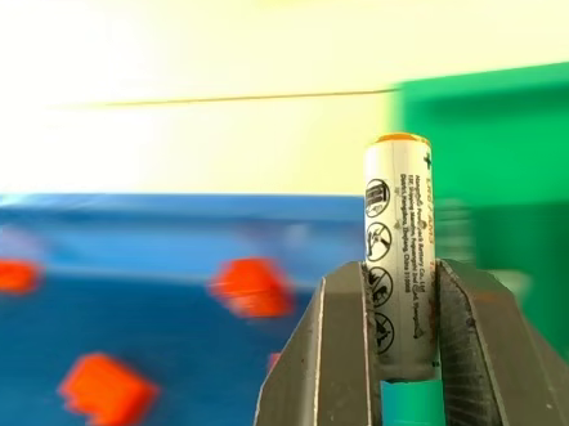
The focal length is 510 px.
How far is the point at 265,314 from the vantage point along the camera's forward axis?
0.728ft

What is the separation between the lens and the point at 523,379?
0.059 m

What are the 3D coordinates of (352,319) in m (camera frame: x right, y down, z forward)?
(0.010, 0.015, 0.071)

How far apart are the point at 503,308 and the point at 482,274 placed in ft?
0.041

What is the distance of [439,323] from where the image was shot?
0.292 ft

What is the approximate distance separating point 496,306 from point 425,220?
0.028m

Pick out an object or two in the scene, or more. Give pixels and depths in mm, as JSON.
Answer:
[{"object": "battery", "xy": [399, 254], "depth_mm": 92}]

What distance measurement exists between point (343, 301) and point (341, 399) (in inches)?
0.73

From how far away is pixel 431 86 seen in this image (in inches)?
7.04

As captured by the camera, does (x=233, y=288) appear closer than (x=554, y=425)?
No

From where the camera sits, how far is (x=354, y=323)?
0.070 m

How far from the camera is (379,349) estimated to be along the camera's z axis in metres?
0.088

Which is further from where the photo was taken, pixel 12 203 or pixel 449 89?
pixel 12 203

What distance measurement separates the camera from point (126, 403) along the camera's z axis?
22.1 centimetres

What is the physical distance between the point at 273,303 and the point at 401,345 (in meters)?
0.134

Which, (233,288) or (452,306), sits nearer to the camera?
(452,306)

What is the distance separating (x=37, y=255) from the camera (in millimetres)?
272

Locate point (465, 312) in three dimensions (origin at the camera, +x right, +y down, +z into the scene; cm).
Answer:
(2.6, 1.4, 7.2)
